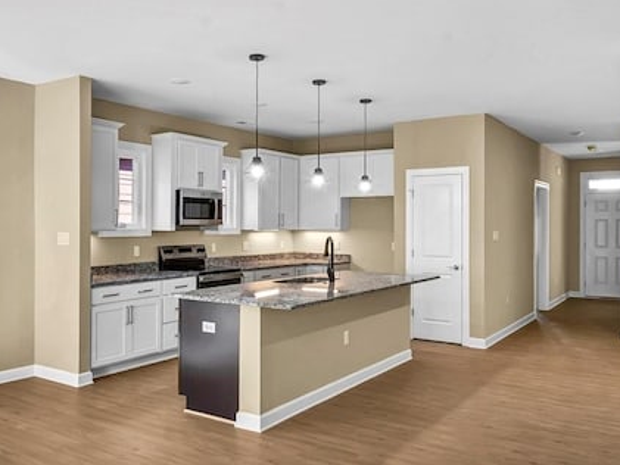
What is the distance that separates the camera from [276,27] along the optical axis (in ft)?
12.7

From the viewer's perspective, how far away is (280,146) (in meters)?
8.78

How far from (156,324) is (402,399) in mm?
2426

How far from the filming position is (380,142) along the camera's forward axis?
8.45m

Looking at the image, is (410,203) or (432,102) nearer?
(432,102)

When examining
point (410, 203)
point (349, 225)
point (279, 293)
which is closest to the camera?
point (279, 293)

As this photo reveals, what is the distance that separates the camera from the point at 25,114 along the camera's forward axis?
17.1 ft

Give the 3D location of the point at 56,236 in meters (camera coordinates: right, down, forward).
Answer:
(-2.17, 0.03, 5.17)

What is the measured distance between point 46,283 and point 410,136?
4370 mm

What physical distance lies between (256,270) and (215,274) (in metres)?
0.74

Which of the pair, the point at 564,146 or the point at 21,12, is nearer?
the point at 21,12

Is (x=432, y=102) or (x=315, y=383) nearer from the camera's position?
(x=315, y=383)

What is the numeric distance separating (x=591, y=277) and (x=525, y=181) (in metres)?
4.08

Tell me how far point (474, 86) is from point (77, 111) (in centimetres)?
343

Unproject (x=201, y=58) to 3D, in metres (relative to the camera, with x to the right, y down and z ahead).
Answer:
(-0.81, -1.29, 4.55)

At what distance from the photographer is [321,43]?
168 inches

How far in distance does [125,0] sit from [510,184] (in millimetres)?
5811

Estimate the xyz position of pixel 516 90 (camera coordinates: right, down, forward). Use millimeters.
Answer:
(1854, -1286, 5822)

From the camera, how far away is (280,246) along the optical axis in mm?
8831

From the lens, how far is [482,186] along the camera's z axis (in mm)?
6983

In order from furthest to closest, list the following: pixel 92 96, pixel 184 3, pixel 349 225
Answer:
1. pixel 349 225
2. pixel 92 96
3. pixel 184 3

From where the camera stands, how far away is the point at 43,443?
368cm

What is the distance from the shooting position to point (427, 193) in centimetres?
731
